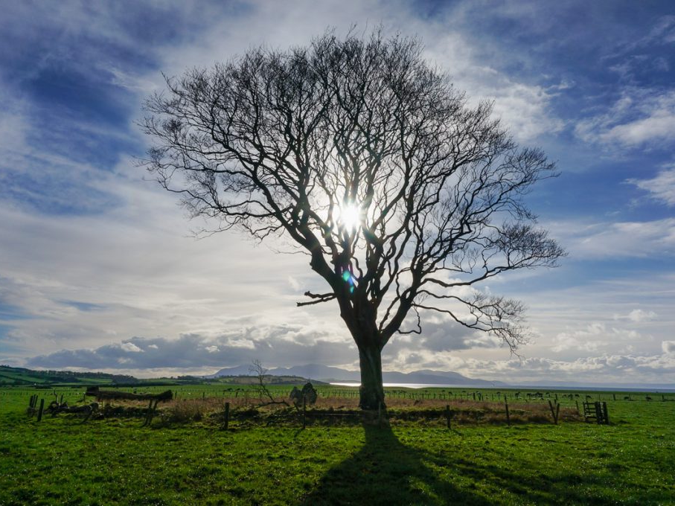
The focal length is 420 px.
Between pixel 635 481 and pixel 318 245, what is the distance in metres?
18.5

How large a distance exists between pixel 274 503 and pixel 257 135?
19.8 meters

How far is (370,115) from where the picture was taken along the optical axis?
2498 centimetres

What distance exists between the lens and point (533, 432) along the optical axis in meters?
24.0

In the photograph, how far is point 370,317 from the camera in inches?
1069

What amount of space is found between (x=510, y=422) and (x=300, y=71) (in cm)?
2584

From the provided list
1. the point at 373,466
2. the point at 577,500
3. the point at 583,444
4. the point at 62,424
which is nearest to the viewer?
the point at 577,500

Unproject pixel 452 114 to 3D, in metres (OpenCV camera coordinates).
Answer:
(7.24, -8.71, 26.18)

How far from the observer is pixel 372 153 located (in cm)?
2560

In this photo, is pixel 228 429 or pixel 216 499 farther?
pixel 228 429

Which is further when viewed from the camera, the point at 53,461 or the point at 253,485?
the point at 53,461

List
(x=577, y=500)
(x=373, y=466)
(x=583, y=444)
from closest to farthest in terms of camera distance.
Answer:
(x=577, y=500)
(x=373, y=466)
(x=583, y=444)

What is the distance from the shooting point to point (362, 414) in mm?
25702

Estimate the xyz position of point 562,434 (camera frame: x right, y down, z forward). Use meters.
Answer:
(12.93, 10.38, 23.80)

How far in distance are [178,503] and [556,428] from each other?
76.5 ft

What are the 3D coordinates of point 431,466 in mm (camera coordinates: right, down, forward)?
(3483, 7868, 15516)

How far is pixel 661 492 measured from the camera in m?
12.8

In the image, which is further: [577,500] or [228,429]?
[228,429]

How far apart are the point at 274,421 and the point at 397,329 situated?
9511 millimetres

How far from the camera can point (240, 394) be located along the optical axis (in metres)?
76.6

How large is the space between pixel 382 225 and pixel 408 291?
15.7ft

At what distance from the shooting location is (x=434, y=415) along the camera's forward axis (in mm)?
27546

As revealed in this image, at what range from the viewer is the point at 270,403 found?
29.3 m
